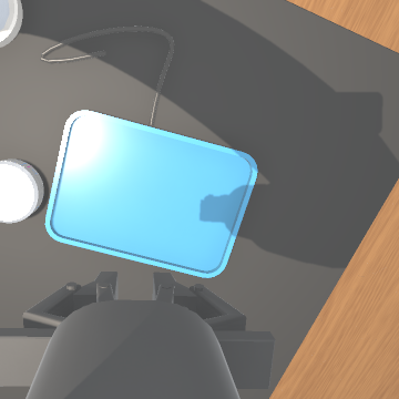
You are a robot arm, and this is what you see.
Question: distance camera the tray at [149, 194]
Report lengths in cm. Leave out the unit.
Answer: 46.0

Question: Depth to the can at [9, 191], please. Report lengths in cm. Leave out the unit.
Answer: 39.3

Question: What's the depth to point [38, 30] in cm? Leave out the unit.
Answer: 39.1

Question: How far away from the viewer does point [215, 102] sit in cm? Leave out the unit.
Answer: 45.2

